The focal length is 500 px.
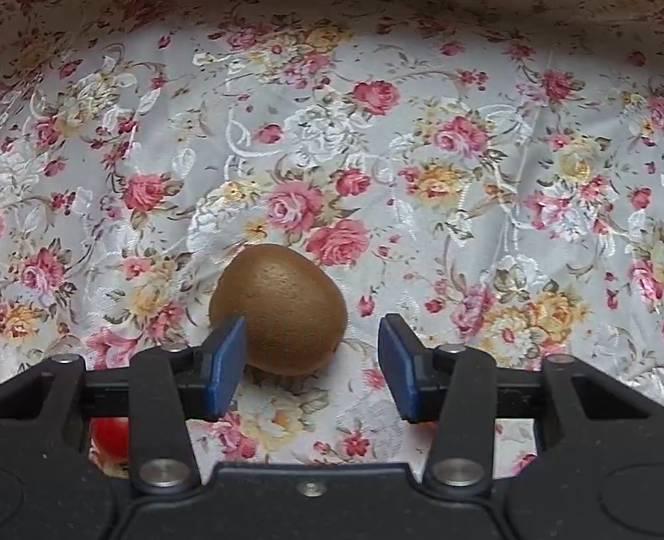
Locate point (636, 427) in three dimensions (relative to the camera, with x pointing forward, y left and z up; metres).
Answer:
(0.068, -0.049, -0.027)

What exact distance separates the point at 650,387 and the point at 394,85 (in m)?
0.221

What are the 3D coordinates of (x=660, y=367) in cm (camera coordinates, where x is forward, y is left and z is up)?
(22.4, -17.7, -5.8)

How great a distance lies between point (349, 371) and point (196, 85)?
0.590 feet

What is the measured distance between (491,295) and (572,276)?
0.154ft

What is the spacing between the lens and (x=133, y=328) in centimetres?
23.6

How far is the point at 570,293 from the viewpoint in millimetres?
236

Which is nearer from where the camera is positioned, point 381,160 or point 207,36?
point 381,160

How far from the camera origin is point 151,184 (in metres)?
0.253

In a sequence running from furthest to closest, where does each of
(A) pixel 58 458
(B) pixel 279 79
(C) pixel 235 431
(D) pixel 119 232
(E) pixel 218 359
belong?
(B) pixel 279 79 → (D) pixel 119 232 → (C) pixel 235 431 → (E) pixel 218 359 → (A) pixel 58 458

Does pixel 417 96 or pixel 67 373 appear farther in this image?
pixel 417 96

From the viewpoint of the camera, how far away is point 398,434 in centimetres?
22.2

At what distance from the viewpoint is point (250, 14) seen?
11.24 inches

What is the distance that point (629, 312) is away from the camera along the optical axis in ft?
0.762

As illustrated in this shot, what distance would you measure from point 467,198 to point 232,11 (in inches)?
7.49

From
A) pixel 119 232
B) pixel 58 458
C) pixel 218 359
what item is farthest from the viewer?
pixel 119 232

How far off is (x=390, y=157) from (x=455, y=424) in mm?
199

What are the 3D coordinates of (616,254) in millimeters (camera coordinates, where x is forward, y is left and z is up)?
(241, -155, 4)

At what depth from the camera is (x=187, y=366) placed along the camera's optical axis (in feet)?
0.348

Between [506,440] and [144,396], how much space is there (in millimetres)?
187

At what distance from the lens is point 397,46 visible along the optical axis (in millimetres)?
275

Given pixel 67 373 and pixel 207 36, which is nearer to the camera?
pixel 67 373

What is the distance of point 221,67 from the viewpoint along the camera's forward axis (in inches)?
10.66
